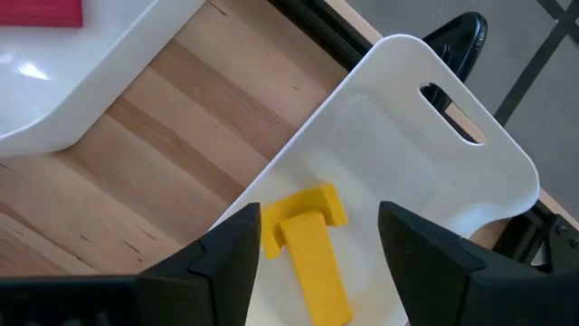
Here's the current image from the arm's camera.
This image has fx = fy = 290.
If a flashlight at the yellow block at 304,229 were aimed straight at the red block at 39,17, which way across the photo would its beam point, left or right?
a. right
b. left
b
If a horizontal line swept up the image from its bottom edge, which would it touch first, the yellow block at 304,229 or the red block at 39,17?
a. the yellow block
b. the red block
a
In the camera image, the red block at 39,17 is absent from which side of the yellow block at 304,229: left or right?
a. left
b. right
b
